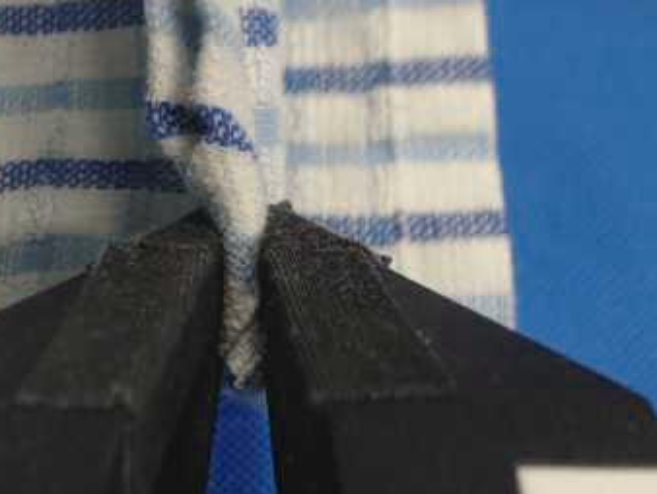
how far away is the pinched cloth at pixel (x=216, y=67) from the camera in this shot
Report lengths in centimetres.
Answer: Approx. 15.0cm
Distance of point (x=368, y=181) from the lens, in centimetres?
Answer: Approx. 17.2cm
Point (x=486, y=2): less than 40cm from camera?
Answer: Yes
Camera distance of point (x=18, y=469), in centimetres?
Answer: Approx. 7.5cm
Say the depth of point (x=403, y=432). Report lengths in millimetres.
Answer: Approx. 80mm
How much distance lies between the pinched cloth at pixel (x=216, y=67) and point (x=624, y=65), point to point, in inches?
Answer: Approx. 2.8in
